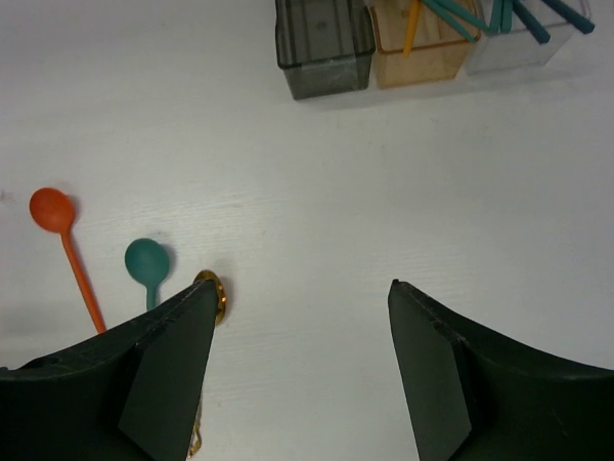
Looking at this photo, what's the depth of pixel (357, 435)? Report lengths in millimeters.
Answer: 334 mm
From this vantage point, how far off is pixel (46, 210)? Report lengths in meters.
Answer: 0.381 m
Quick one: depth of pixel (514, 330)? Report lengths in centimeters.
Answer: 33.5 cm
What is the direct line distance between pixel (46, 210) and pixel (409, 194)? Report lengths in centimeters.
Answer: 34.4 cm
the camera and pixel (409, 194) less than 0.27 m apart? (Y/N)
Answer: N
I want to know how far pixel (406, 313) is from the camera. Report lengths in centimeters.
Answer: 12.3 cm
